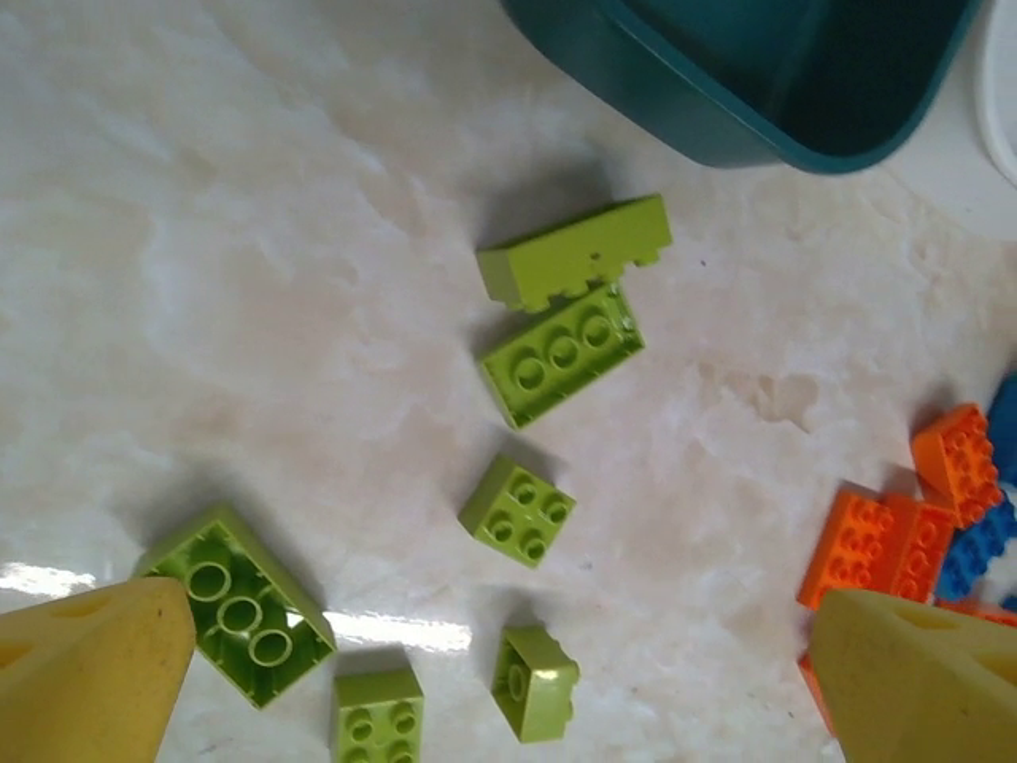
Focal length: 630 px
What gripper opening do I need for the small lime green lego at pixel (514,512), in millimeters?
My estimate is 35 mm.
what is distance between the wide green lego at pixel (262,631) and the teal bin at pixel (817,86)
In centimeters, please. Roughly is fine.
I'd say 30 cm.
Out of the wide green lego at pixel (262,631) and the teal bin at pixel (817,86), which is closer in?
The wide green lego is closer to the camera.
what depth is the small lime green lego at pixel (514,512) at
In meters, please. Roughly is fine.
It's about 0.24 m away.
